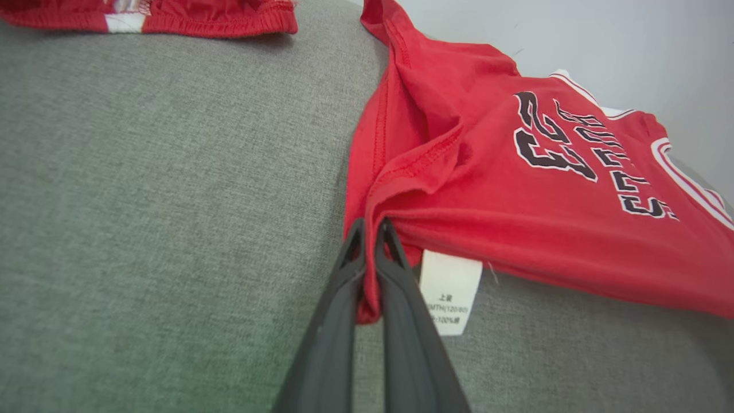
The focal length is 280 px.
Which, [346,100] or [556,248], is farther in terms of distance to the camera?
[346,100]

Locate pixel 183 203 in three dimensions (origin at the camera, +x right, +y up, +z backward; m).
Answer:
(-0.072, -0.002, -0.111)

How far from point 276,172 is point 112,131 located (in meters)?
0.070

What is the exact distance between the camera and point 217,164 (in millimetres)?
124

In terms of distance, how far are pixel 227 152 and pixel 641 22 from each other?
2.312 feet

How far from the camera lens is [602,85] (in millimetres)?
544

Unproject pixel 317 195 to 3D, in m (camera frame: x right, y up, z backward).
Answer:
(-0.022, 0.002, -0.133)

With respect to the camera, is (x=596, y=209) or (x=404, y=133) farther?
(x=596, y=209)

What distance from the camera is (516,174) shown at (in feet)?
0.592

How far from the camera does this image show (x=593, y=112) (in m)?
0.307

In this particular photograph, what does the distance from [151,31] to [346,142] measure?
0.414 ft

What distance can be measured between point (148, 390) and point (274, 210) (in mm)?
73

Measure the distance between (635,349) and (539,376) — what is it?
0.249 ft

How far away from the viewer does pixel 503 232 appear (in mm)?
127

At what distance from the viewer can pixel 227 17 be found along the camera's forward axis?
16.5cm

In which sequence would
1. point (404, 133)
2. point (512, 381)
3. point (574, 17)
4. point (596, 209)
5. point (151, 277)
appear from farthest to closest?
1. point (574, 17)
2. point (596, 209)
3. point (404, 133)
4. point (512, 381)
5. point (151, 277)

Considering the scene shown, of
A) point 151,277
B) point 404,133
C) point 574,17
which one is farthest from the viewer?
point 574,17

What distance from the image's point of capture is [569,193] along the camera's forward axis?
187 mm

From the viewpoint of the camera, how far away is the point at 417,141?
167mm

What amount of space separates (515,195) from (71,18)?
25.9cm

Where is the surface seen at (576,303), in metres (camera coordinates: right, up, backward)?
(0.116, -0.057, -0.150)

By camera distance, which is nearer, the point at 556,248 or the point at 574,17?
the point at 556,248

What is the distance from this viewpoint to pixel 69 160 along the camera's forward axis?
0.105m
